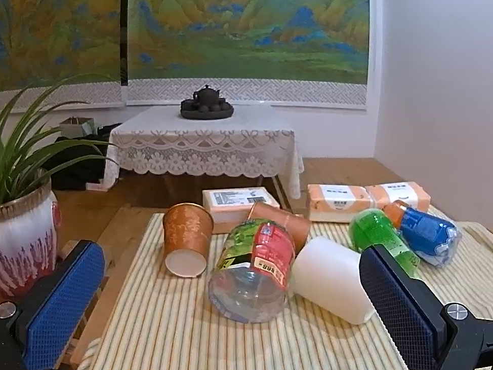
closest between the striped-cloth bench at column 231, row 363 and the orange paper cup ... The striped-cloth bench
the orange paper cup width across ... 6.0 centimetres
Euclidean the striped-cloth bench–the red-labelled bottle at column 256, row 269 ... 9.9 centimetres
